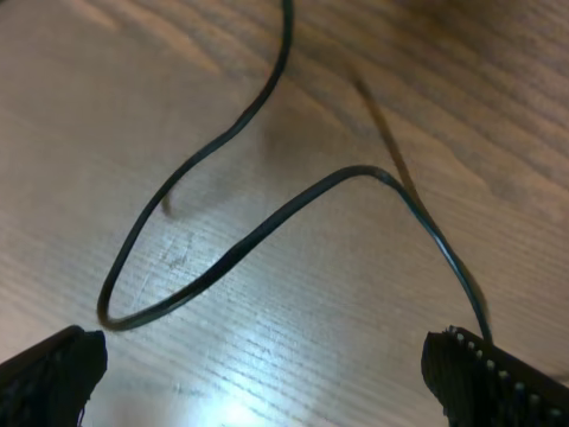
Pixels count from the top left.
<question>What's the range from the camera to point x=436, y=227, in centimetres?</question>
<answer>Estimated at 22.2 centimetres.</answer>
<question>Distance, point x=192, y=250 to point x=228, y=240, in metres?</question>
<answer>About 0.022 metres, straight-line.</answer>
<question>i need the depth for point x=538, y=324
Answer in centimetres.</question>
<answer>Its depth is about 23.1 centimetres.</answer>
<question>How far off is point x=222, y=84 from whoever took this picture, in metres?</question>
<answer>Estimated at 0.209 metres.</answer>
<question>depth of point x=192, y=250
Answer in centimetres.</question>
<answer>About 22.4 centimetres from the camera.</answer>
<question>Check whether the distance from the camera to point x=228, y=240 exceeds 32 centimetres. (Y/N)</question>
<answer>N</answer>
